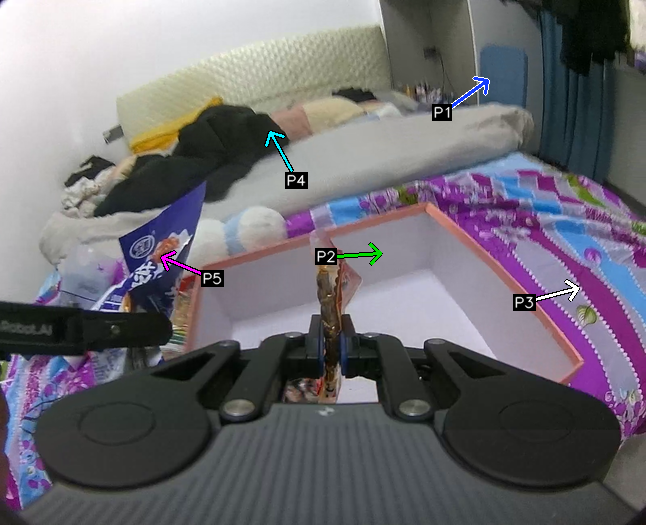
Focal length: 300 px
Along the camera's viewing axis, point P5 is 18.5 centimeters out.
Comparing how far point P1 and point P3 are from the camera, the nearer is point P3.
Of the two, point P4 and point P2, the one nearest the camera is point P2.
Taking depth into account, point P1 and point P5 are 192.0 centimeters apart.
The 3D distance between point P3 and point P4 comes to 88.4 centimeters.
